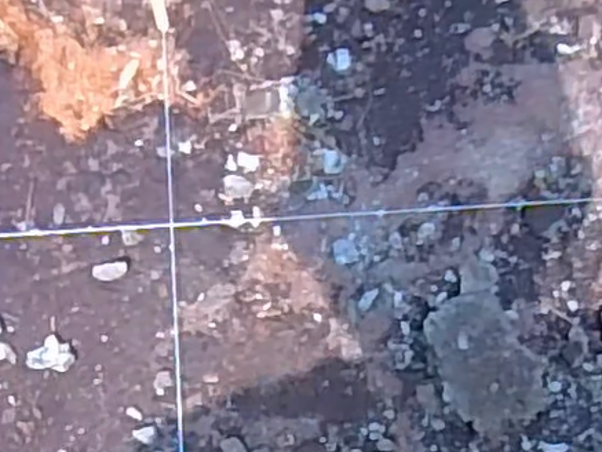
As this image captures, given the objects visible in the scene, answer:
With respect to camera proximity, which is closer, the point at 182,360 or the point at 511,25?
the point at 182,360

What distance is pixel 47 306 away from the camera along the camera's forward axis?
0.512 m

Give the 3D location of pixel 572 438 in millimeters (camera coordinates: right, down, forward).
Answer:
(163, 128, 497)

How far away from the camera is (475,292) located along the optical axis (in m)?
0.513

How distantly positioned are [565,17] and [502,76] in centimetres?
6.0

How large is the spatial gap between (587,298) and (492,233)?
7.0cm

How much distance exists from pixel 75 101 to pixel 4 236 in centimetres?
9.9

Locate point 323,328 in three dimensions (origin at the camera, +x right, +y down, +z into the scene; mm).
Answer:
(13, 63, 511)

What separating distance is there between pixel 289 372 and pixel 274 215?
0.328ft

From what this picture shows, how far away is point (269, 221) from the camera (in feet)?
1.748

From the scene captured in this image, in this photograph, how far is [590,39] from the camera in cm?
57.3

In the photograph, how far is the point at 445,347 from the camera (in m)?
0.490

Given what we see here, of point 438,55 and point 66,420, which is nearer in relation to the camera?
point 66,420

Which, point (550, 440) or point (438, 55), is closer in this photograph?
point (550, 440)

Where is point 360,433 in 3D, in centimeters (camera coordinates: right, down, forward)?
(3.6, 12.5, 49.5)

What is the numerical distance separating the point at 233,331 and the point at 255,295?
26mm

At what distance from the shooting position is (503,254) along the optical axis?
1.739ft

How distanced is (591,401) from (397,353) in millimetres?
120

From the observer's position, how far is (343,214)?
0.536 meters

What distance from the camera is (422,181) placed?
0.543 meters

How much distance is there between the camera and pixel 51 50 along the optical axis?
0.562 metres
